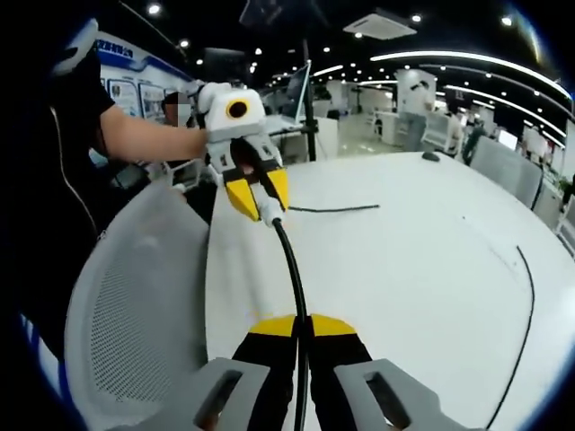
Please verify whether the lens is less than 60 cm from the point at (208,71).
no
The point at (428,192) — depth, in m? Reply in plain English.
The point at (428,192) appears at a camera distance of 0.461 m.
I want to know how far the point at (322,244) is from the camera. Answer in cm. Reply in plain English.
The depth of the point at (322,244) is 33.6 cm.
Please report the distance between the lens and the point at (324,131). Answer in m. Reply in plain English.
The depth of the point at (324,131) is 1.930 m.
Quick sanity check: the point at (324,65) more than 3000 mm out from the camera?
yes
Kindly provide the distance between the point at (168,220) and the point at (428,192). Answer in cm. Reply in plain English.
The straight-line distance between the point at (168,220) and the point at (428,192) is 65.7 cm.
